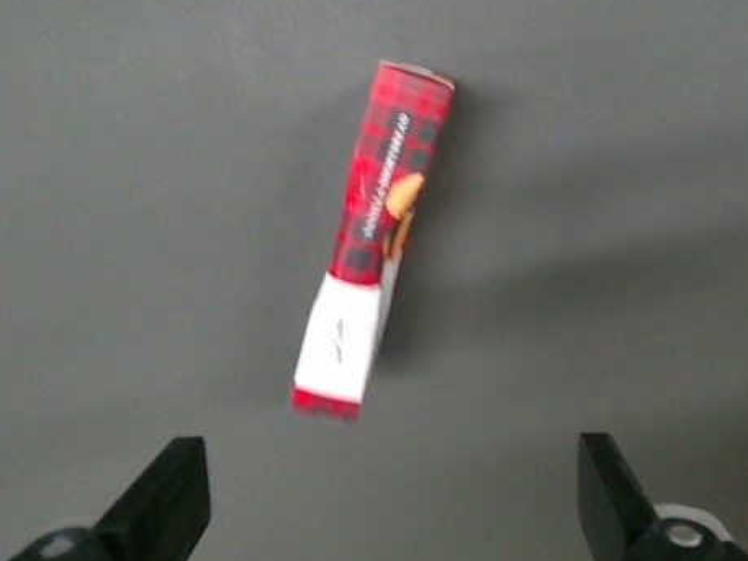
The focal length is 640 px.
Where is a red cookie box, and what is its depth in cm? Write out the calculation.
Position in the image: (374, 242)
Endpoints: (316, 412), (419, 69)
Span in pixels = sqrt((419 - 316)^2 + (412 - 69)^2) = 358 px
Real span ≈ 20.7 cm
Distance = focal length * real span / span in pixels = 640 * 20.7 / 358 = 37.0 cm
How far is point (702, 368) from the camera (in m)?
0.479
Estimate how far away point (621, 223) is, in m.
0.451
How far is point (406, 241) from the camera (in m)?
0.454
